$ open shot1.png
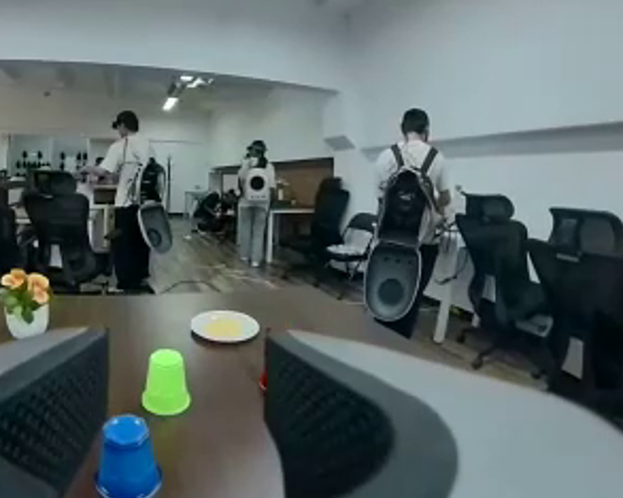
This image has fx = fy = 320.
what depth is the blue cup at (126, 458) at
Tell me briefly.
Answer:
Close to 0.9 feet.
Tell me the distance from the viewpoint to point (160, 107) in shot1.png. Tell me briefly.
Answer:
Close to 13.9 feet.
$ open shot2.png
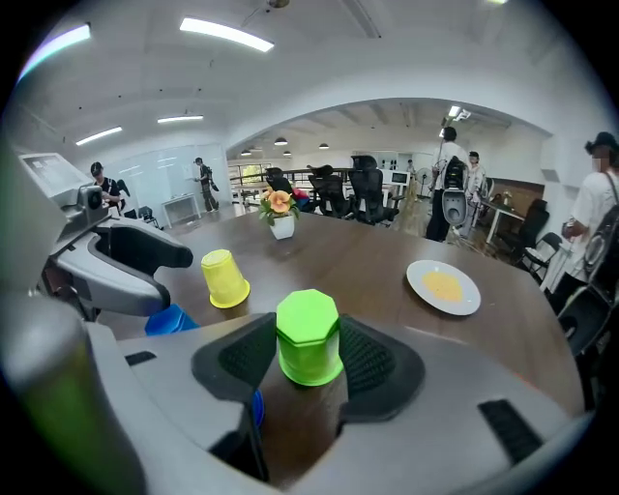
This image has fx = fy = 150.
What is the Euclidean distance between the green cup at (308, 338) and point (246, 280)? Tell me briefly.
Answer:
The distance is about 0.7 feet.
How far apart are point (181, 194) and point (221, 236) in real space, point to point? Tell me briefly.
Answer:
15.9 feet or so.
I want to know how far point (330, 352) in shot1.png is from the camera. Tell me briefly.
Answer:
Its depth is about 0.3 feet.
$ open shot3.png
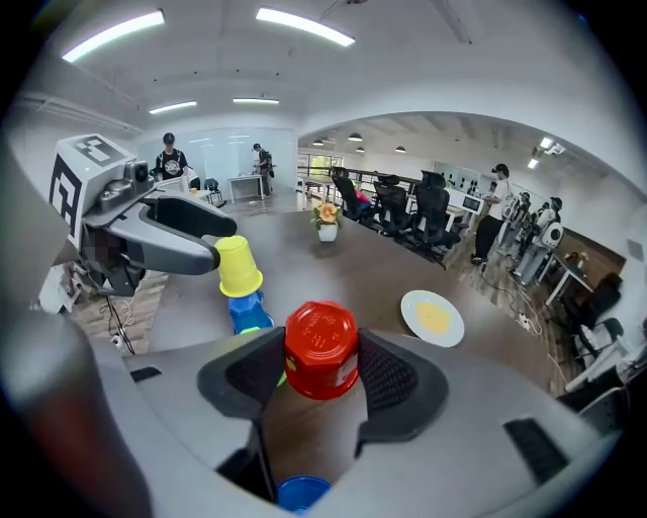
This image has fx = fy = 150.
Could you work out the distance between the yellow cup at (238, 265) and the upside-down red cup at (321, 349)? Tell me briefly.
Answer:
0.6 feet or so.
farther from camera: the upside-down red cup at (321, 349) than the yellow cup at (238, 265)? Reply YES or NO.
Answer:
NO
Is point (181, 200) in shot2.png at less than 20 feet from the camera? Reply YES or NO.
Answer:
YES
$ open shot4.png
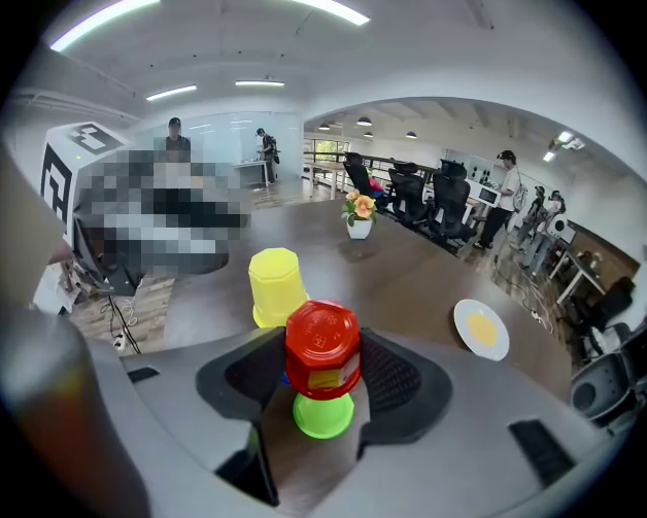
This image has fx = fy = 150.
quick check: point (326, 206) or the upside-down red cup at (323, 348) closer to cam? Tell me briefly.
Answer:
The upside-down red cup at (323, 348) is closer.
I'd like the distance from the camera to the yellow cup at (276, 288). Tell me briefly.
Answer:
Around 0.4 feet.
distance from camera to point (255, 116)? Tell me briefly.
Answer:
Looks like 11.0 feet.
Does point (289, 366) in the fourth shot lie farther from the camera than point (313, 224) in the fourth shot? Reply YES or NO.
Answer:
NO
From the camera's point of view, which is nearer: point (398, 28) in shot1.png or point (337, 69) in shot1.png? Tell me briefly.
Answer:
Point (398, 28) in shot1.png is closer.
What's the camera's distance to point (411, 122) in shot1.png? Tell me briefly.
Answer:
6.9 feet.
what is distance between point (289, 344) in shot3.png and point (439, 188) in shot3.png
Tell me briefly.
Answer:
Around 5.8 feet.
